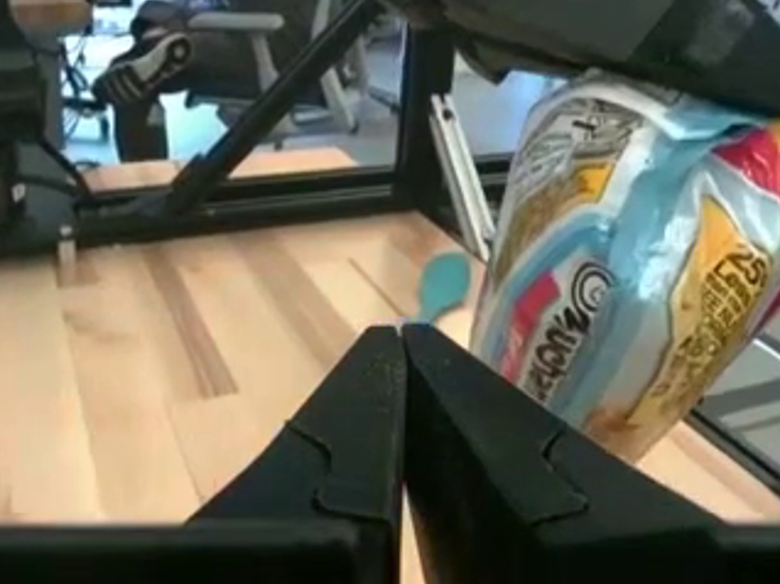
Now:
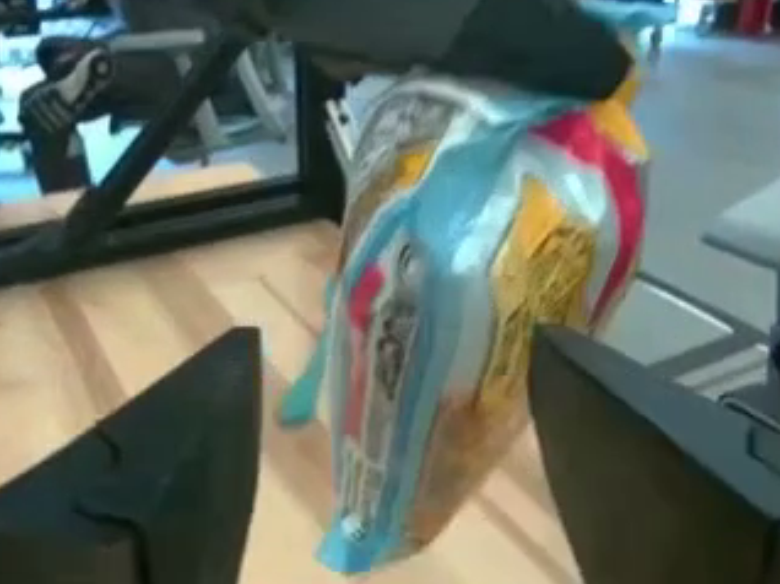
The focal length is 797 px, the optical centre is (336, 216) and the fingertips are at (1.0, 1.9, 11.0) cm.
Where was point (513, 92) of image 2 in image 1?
[694, 104]
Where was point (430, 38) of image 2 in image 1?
[615, 40]
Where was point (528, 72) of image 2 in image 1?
[712, 85]
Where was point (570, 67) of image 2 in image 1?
[757, 83]
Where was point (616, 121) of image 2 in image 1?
out of view
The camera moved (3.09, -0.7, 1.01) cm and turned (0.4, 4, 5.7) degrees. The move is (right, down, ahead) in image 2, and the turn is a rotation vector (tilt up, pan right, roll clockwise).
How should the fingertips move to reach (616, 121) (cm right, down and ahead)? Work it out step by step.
Same point in image 1: out of view, so can't triangulate
Depth: about 16.9 cm
Right of the camera = (x - centre x) * depth / focal length = (616 - 336) * 16.9 / 797 = 5.9 cm
Down from the camera = (y - centre y) * depth / focal length = (121 - 216) * 16.9 / 797 = -2.0 cm
Offset = (right, down, depth) - fingertips = (5.9, -2.0, 16.9) - (1.0, 1.9, 11.0) = (4.9, -3.9, 5.9) cm
Is that point where the fingertips would close? no
